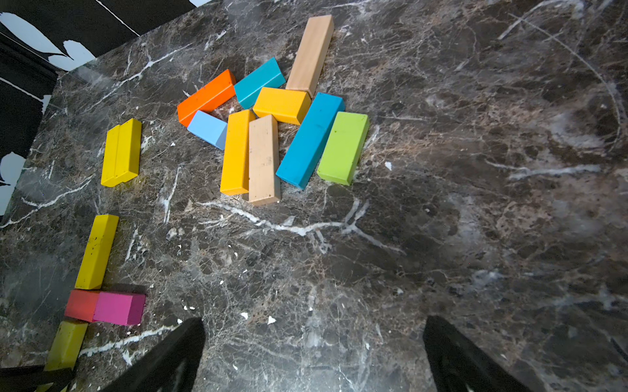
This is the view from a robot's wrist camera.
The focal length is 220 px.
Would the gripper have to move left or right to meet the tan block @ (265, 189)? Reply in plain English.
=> To reach the tan block @ (265, 189), the hand has to go left.
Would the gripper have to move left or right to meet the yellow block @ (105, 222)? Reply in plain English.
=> To reach the yellow block @ (105, 222), the hand has to go left.
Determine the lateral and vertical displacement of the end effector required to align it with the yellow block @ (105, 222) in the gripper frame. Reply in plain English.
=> The in-plane displacement from the gripper axis to the yellow block @ (105, 222) amounts to 0.276 m to the left and 0.067 m down.
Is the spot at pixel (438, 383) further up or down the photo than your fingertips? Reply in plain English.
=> In the photo, the spot at pixel (438, 383) appears further down.
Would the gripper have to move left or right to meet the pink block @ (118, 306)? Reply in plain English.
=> To reach the pink block @ (118, 306), the hand has to go left.
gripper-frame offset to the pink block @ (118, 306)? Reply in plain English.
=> Using the gripper's own axes, the move from the fingertips to the pink block @ (118, 306) is 0.215 m to the left, 0.120 m down and 0.106 m forward.
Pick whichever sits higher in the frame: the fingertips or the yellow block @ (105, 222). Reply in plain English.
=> In the frame, the yellow block @ (105, 222) appears higher than the fingertips.
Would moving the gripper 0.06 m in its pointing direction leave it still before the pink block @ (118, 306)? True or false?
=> True.
